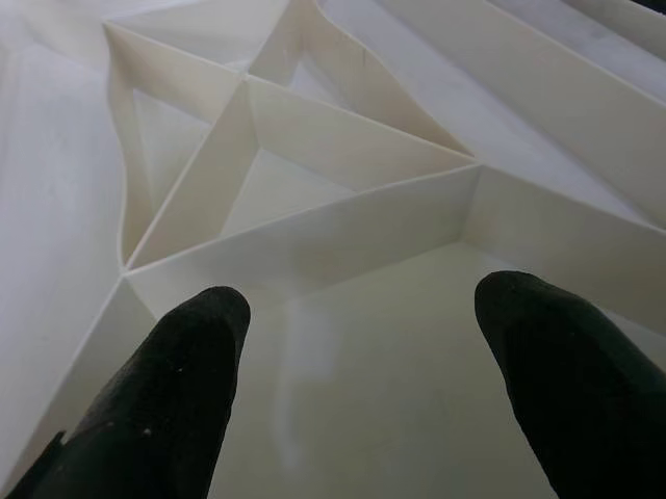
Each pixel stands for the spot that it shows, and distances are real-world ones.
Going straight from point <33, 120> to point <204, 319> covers 0.173 metres.
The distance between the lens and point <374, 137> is 0.154 metres.
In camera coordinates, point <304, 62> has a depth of 0.228 metres.
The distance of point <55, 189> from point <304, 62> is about 0.137 metres.
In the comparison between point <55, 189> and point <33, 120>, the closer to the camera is point <55, 189>.
